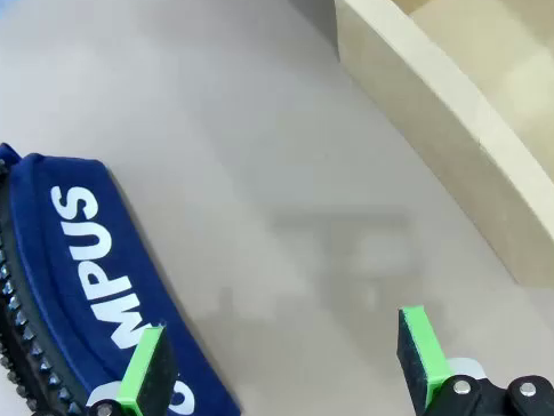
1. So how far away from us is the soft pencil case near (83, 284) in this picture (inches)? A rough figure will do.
I'd estimate 8 inches.
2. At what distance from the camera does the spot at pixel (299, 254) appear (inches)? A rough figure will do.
Around 10 inches.
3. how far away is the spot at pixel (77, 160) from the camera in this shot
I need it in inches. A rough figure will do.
About 10 inches.
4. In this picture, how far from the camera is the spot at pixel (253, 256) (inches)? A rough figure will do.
I'd say 10 inches.
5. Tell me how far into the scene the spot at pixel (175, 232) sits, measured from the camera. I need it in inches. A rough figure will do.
Estimated at 10 inches.
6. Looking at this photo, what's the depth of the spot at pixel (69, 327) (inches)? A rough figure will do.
Around 7 inches.
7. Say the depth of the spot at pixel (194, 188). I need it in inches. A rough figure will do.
The camera is 10 inches from the spot at pixel (194, 188).
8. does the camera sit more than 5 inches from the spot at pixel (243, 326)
yes
